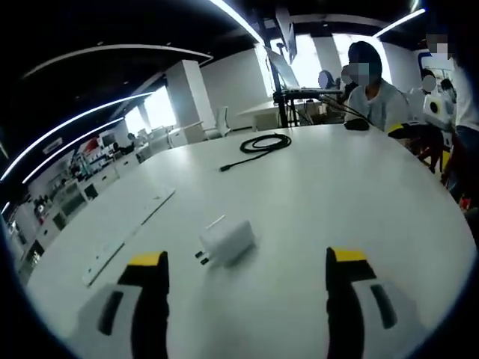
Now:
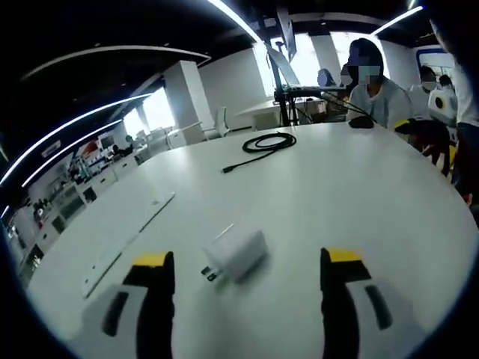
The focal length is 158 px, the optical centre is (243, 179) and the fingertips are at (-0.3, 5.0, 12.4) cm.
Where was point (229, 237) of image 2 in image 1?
[221, 226]
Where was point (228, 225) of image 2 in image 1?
[220, 216]
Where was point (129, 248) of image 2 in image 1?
[131, 240]
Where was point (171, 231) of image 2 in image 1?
[171, 224]
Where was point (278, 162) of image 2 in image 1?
[273, 162]
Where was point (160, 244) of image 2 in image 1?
[160, 237]
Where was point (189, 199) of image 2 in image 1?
[190, 196]
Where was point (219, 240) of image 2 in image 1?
[212, 229]
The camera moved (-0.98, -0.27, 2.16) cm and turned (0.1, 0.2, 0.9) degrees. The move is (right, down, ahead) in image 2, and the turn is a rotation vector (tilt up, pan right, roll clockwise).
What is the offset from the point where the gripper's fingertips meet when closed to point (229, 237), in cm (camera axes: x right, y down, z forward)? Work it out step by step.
Same point in image 1: (221, 226)
Lens distortion: too large to triangulate
Estimated depth ≈ 13.0 cm
Right of the camera ≈ -1.2 cm
Down from the camera ≈ 5.0 cm
Offset = (right, down, depth) - fingertips = (-1.2, 5.0, 13.0) - (-0.3, 5.0, 12.4) = (-0.9, 0.0, 0.6) cm
Is that point where the fingertips would close? maybe
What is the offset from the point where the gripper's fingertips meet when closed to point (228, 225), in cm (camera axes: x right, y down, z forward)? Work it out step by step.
Same point in image 1: (220, 216)
Lens distortion: small
Without the rotation = (220, 216) rotated by (-0.1, -0.2, -0.9) degrees = (220, 217)
Shift in x = 220 - 228 = -8 px, too small to triangulate
Estimated depth ≈ 20.0 cm
Right of the camera ≈ -2.0 cm
Down from the camera ≈ 6.0 cm
Offset = (right, down, depth) - fingertips = (-2.0, 6.0, 20.0) - (-0.3, 5.0, 12.4) = (-1.7, 1.0, 7.6) cm
Is that point where the fingertips would close? no
